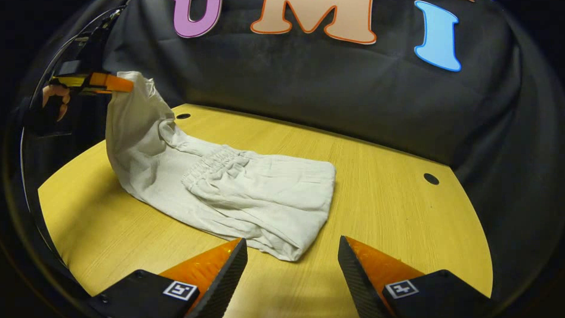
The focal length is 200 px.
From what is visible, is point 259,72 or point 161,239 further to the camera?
point 259,72

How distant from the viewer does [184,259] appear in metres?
0.215

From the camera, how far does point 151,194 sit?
0.308 meters

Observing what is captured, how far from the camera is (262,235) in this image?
25.2 centimetres

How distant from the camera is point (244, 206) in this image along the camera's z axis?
0.273 metres

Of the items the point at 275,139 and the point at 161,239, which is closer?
the point at 161,239

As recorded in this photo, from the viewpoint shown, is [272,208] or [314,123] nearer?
[272,208]

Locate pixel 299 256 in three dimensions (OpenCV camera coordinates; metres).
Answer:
(0.022, 0.148, 0.224)

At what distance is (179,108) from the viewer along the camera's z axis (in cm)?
73.9

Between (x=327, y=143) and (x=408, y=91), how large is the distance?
0.324 m

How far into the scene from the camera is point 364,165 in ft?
1.597

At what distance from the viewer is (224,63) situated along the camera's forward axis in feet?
1.810

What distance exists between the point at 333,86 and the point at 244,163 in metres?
0.374

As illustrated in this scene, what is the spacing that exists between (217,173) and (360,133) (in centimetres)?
48.2

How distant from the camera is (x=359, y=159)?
51.3 cm

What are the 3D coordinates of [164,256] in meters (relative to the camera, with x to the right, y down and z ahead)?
(-0.180, 0.162, 0.211)

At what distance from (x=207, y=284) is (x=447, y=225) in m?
0.475
